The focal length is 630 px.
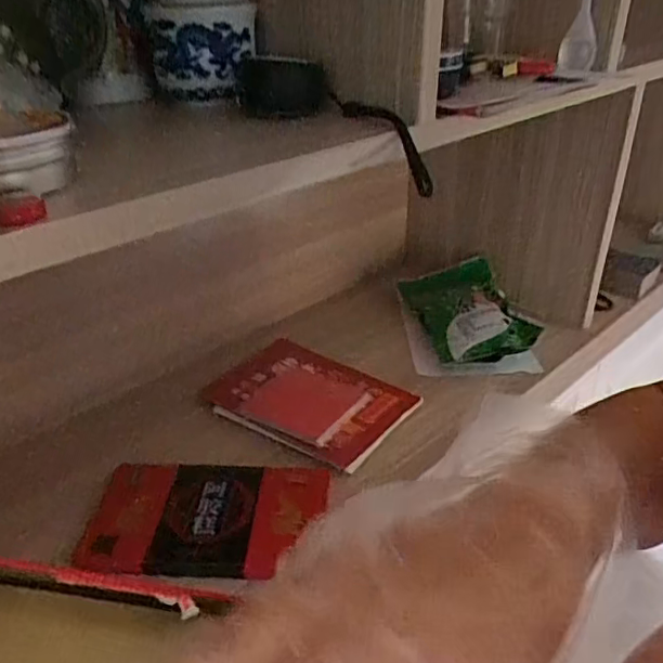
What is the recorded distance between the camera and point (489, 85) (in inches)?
20.91

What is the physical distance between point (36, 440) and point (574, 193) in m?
0.684

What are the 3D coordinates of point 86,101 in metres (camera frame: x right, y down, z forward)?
(-0.196, -0.184, 0.506)

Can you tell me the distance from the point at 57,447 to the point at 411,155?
17.44 inches

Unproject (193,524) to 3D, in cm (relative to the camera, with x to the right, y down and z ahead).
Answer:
(-11.5, 16.1, 52.7)

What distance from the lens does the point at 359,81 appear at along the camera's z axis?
63.6 cm

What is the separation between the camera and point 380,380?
71.3 centimetres

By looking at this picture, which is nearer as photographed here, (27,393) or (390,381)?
(27,393)

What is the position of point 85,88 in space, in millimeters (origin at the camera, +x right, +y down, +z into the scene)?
(-194, -191, 498)

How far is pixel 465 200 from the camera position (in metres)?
0.811

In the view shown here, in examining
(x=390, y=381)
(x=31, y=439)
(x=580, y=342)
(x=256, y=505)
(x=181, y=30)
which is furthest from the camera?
(x=580, y=342)

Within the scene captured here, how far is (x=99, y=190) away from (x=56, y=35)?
0.135 metres

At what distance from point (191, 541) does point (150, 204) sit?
313mm

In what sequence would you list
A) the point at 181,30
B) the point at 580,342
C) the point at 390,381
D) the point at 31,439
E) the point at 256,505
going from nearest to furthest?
the point at 181,30 → the point at 256,505 → the point at 31,439 → the point at 390,381 → the point at 580,342

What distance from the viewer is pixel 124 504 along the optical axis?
0.554 metres

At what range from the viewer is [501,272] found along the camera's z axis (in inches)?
35.15

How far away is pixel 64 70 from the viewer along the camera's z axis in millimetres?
487

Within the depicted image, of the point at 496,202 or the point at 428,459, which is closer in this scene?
the point at 428,459

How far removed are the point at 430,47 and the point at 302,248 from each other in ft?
1.037

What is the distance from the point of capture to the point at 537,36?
717 mm

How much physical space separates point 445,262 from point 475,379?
0.253 metres

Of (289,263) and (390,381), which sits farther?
(289,263)

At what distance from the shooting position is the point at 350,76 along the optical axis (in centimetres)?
63.0
